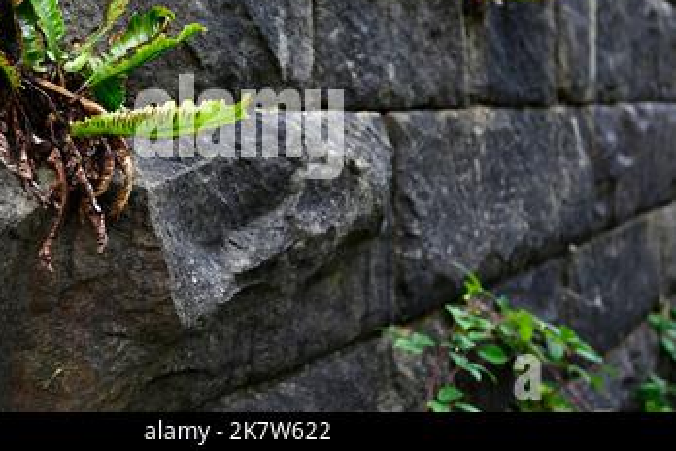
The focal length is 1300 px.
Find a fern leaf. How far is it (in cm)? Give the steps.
Location: (164, 119)
Edges: (72, 129), (245, 111)
Size in the image = sqrt((245 - 72)^2 + (129 - 111)^2) = 174 px
Real size: about 16.8 cm
Depth = focal length * real size / size in the image = 1300 * 16.8 / 174 = 125.5 cm
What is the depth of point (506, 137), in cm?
212.8
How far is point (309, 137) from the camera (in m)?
1.631
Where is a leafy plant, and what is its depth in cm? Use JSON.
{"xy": [72, 80], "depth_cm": 134.2}
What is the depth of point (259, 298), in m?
1.539
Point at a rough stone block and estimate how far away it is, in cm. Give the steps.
Location: (218, 277)
Edges: (16, 385), (389, 191)
Size in the image = sqrt((389 - 16)^2 + (385 - 191)^2) = 420 px
Real size: about 47.9 cm
Depth = focal length * real size / size in the image = 1300 * 47.9 / 420 = 148.3 cm
